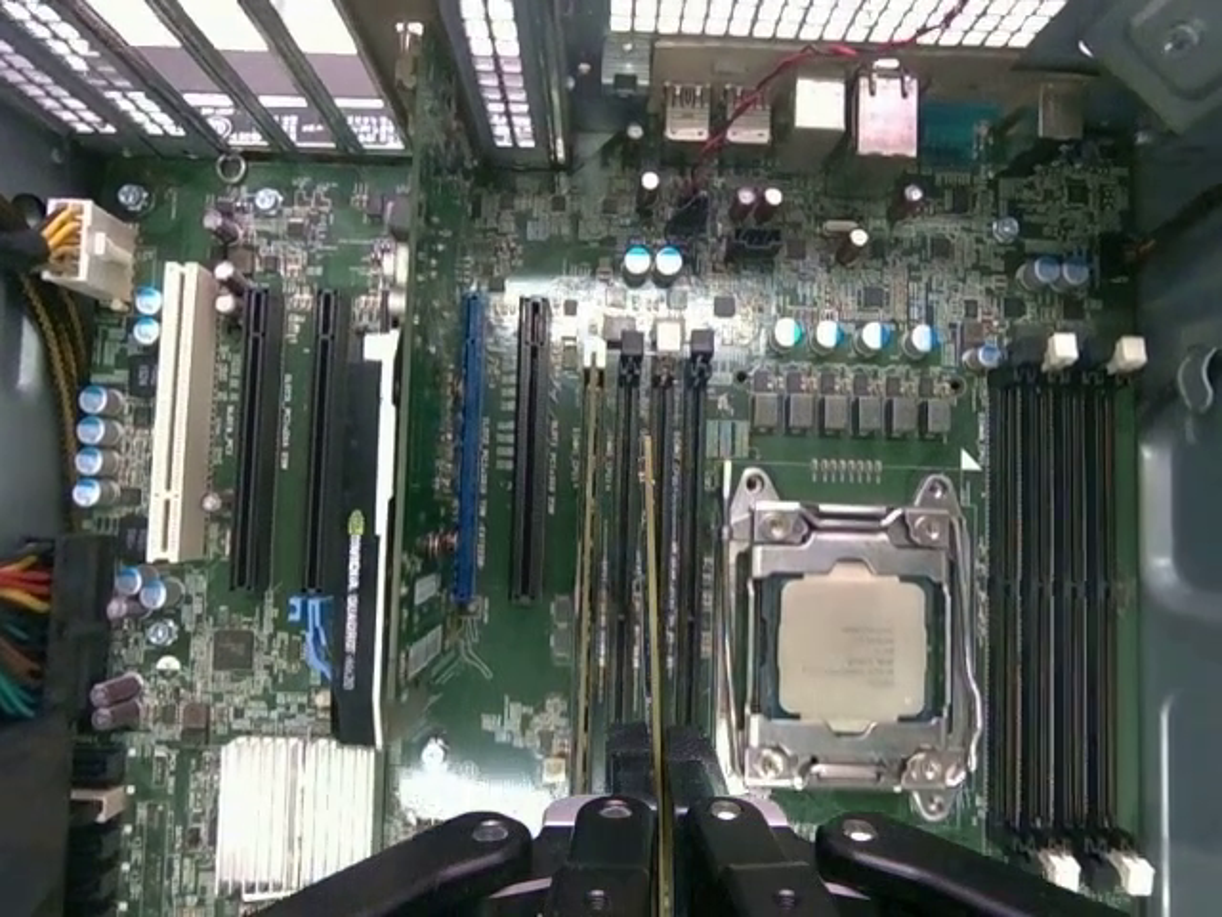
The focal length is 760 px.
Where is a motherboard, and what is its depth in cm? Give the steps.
Pixel: (774, 434)
Opposite edges: (87, 522), (1133, 478)
Size in the image = √((1133 - 87)² + (522 - 478)²) = 1047 px
Actual size ≈ 31.6 cm
Distance = focal length × actual size / size in the image = 760 × 31.6 / 1047 = 22.9 cm
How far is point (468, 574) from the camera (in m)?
0.22
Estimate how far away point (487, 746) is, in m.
0.22
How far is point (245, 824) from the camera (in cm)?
21.2
